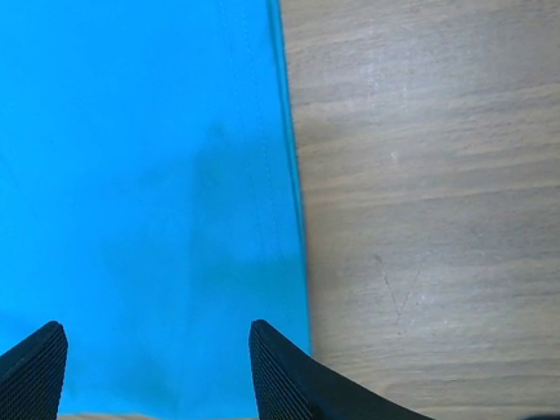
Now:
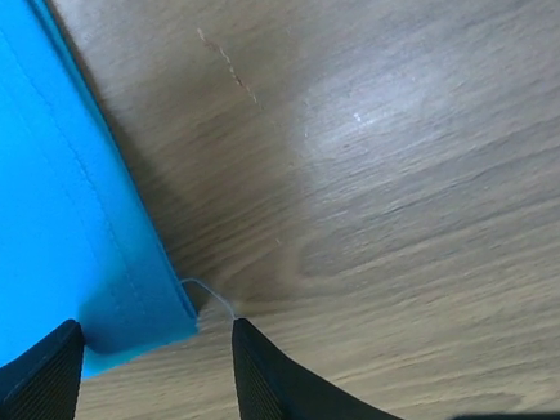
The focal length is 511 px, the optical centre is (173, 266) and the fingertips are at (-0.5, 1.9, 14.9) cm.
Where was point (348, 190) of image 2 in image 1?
[427, 359]
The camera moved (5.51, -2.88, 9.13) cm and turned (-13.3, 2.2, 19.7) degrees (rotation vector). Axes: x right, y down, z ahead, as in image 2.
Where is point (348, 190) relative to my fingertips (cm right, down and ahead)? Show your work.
Same point in image 1: (427, 359)
Lens distortion: small
Corrected for the turn = (427, 359) rotated by (13.3, -2.2, -19.7) degrees = (400, 155)
Parallax in x = 400 - 348 = 52 px
Pixels from centre = 400 - 173 = 227 px
Depth = (focal length * move right - pixels from centre * move ahead) / parallax = (511 * 5.51 - 227 * 9.13) / 52 = (2815.61 - 2072.51) / 52 = 743.1 / 52 = 14.3 cm
Right of the camera = (x - centre x) * depth / focal length = (348 - 173) * 14.3 / 511 = 4.9 cm
Down from the camera = (y - centre y) * depth / focal length = (190 - 266) * 14.3 / 511 = -2.1 cm
From the fingertips = (right, down, depth) - fingertips = (4.9, -2.1, 14.3) - (-0.5, 1.9, 14.9) = (5.4, -4.0, -0.6) cm
Between the fingers? no
